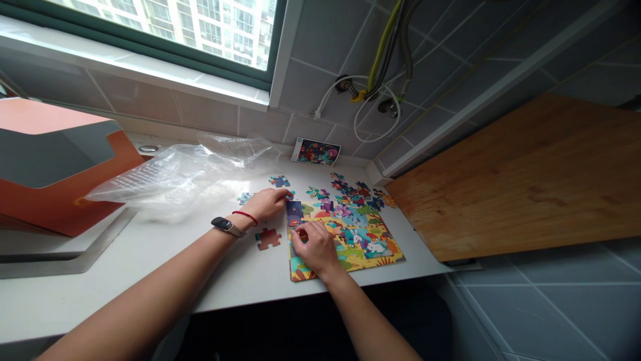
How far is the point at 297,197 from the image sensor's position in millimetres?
475

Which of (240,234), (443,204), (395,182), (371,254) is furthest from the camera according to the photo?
(395,182)

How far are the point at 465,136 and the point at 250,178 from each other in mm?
685

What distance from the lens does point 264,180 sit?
487 millimetres

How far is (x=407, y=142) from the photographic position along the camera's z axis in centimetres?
59.0

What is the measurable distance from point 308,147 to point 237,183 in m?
0.294

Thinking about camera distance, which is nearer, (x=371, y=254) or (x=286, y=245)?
(x=286, y=245)

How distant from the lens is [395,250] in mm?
430

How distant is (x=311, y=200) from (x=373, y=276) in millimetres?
282

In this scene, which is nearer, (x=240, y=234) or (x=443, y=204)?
(x=240, y=234)

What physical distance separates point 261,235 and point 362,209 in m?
0.323

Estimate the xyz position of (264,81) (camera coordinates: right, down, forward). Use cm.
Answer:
(-16.1, -39.2, 48.8)

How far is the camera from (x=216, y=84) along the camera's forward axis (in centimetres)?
43.7

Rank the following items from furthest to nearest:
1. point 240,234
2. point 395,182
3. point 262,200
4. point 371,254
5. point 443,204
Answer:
1. point 395,182
2. point 443,204
3. point 371,254
4. point 262,200
5. point 240,234

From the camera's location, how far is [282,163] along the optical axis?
58.4 cm

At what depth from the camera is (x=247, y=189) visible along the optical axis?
1.449 feet

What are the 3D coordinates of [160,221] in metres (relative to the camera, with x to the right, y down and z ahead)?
(-0.310, 0.123, 0.310)

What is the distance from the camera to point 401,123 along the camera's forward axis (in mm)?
565

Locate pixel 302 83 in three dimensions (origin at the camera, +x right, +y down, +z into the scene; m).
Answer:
(-0.035, -0.319, 0.405)

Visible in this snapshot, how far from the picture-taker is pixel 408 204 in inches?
22.41

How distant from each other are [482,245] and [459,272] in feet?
0.579

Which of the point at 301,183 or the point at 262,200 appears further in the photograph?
the point at 301,183

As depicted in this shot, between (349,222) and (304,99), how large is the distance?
0.485 metres
